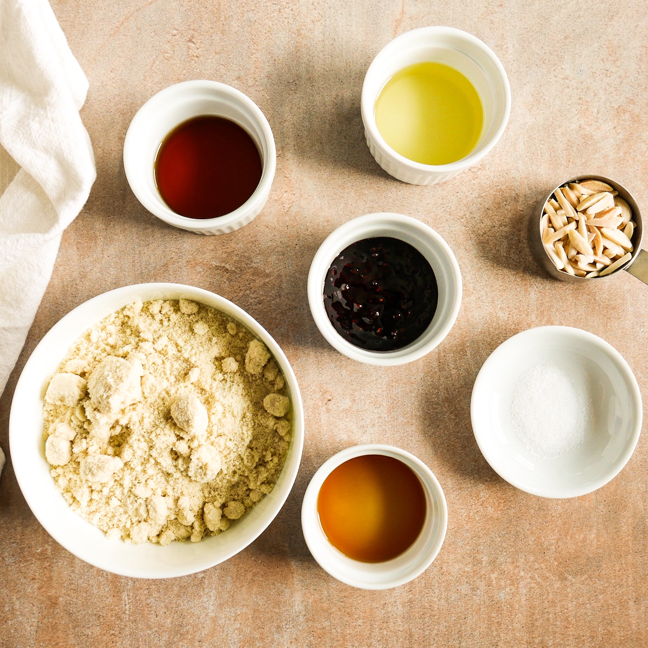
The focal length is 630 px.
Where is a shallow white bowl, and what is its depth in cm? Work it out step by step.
Pixel: (53, 498)
Edge pixels: (58, 322), (198, 571)
Size in the image = √((198 − 58)² + (571 − 322)²) = 286 px
True size ≈ 13.9 cm
Depth = focal length × true size ÷ size in the image = 630 × 13.9 ÷ 286 = 30.6 cm
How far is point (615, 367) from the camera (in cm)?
34.9
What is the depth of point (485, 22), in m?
0.36
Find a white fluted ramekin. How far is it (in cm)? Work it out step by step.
Pixel: (453, 58)
Edge pixels: (390, 174), (473, 35)
Size in the image = √((473 − 390)² + (174 − 35)²) = 162 px
True size ≈ 8.5 cm
Depth = focal length × true size ÷ size in the image = 630 × 8.5 ÷ 162 = 33.1 cm
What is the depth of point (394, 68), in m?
0.34
